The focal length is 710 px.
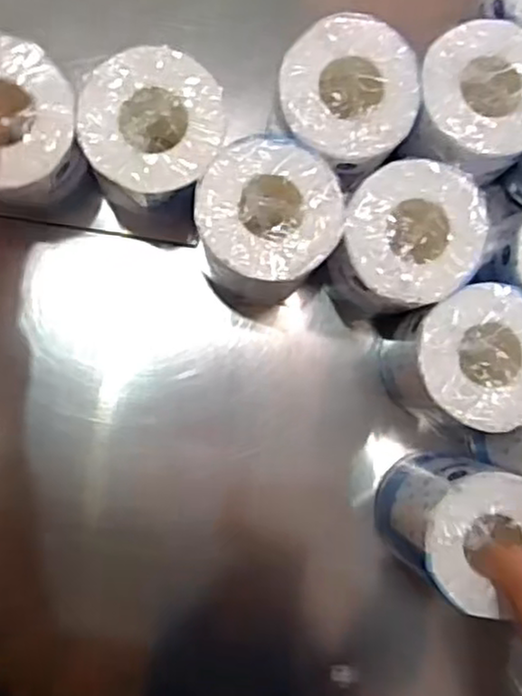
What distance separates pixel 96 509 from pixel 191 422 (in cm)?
10.3

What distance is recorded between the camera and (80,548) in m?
0.565

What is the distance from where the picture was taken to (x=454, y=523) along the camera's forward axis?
1.516 ft

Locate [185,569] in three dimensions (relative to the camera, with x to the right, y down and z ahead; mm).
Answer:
(-63, 185, 592)

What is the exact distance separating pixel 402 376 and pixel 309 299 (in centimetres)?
9.5

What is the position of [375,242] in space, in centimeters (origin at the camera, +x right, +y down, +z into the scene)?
(7.5, -6.9, 46.6)

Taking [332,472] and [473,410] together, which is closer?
[473,410]

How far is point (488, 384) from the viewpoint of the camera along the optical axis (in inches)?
18.40

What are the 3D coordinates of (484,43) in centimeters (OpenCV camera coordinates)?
(15.0, -20.4, 48.1)

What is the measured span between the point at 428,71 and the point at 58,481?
40.7 centimetres

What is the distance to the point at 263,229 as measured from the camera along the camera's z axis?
461 mm

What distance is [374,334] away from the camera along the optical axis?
57.3cm

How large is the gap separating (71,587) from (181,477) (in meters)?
0.122

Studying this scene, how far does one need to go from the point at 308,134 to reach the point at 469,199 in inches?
4.51

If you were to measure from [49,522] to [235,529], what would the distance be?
0.495 ft

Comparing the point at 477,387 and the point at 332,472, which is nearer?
the point at 477,387

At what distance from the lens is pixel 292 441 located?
58.8 cm

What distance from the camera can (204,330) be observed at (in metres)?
0.582

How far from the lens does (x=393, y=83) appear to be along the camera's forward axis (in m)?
0.475

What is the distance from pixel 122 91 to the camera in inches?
18.08

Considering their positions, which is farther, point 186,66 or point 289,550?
point 289,550
